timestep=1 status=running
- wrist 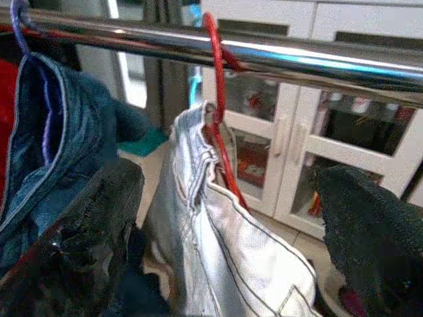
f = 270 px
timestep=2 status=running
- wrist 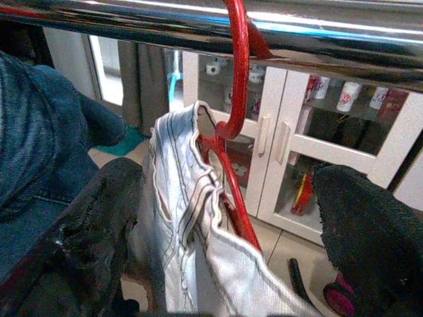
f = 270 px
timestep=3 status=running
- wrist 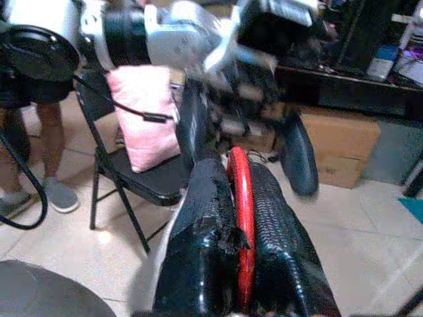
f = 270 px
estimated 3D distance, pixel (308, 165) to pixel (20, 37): 0.244 meters
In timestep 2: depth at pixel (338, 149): 0.791 meters
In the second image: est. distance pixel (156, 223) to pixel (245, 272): 0.079 meters
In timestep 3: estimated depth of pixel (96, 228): 1.193 meters
